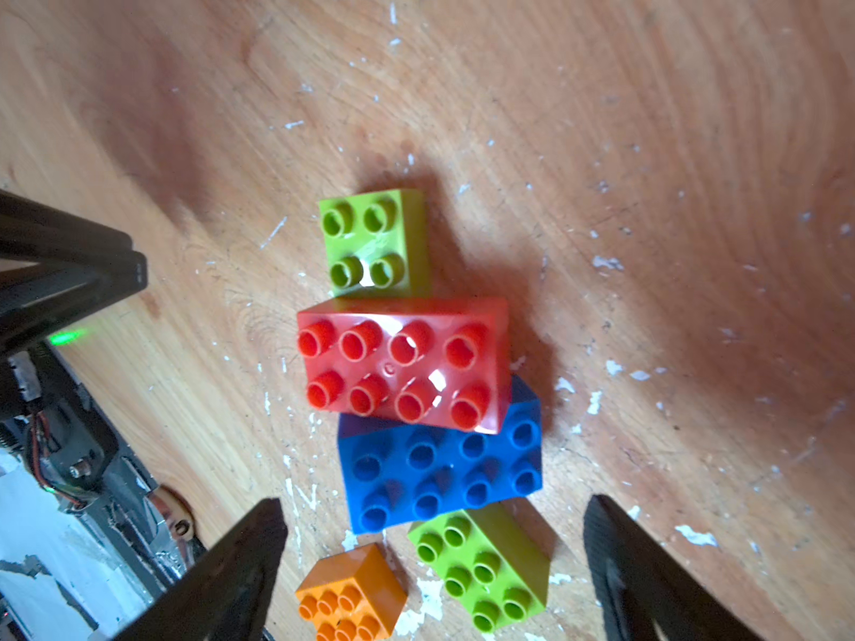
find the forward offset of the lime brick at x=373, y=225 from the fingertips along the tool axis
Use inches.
2.0 inches more.
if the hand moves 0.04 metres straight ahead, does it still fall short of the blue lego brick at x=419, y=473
nope
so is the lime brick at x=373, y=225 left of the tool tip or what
yep
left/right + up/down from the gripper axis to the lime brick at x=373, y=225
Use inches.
Aligning the claw with the lime brick at x=373, y=225 in the end effector's frame takes 0.8 inches to the left and 2.4 inches up.
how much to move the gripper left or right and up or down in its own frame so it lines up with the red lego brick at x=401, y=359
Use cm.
Move 1.0 centimetres to the left and 3.4 centimetres up.
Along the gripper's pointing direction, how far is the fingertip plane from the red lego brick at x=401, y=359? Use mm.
That'd be 20 millimetres.
